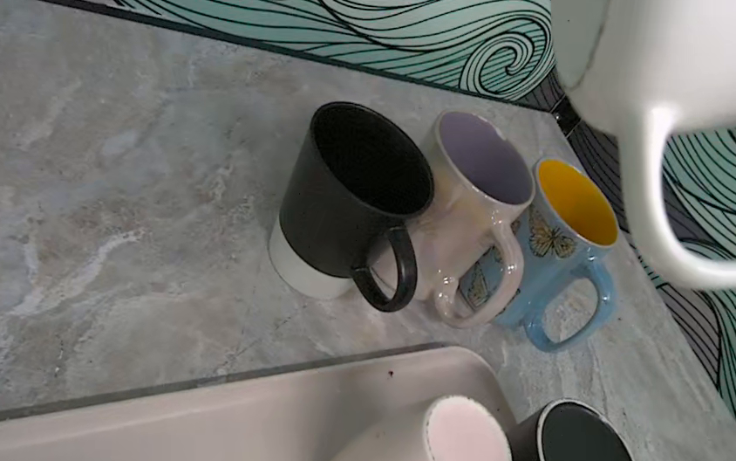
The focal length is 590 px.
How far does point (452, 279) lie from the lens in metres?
0.451

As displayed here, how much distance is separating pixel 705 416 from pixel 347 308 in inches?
16.39

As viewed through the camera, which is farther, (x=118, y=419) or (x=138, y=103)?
(x=138, y=103)

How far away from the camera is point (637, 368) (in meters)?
0.568

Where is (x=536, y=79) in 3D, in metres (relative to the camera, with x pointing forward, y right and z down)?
(0.822, 0.231, -0.182)

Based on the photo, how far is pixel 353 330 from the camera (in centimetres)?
42.6

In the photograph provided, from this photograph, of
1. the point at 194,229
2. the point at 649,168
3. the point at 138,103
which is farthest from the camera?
the point at 138,103

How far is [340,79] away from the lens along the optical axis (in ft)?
2.017

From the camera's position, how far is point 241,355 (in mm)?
369

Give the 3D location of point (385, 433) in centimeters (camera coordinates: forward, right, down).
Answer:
(28.1, 0.9, 9.6)

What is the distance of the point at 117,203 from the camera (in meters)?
0.398

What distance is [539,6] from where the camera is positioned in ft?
2.401

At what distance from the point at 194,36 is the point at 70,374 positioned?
32.0 cm

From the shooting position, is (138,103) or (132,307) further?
(138,103)

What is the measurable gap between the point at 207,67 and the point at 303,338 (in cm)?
24.5

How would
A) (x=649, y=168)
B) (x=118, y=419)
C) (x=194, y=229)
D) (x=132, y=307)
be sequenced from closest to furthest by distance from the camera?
(x=649, y=168) → (x=118, y=419) → (x=132, y=307) → (x=194, y=229)

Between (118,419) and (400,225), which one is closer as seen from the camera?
(118,419)

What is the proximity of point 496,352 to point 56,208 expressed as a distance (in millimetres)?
334

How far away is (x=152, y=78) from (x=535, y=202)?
0.306 metres

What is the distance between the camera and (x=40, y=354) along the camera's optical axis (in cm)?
31.5

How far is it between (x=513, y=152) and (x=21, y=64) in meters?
0.345

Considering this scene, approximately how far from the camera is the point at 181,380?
0.341 meters

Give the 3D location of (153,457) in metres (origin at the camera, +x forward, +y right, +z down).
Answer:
(0.302, -0.112, 0.113)
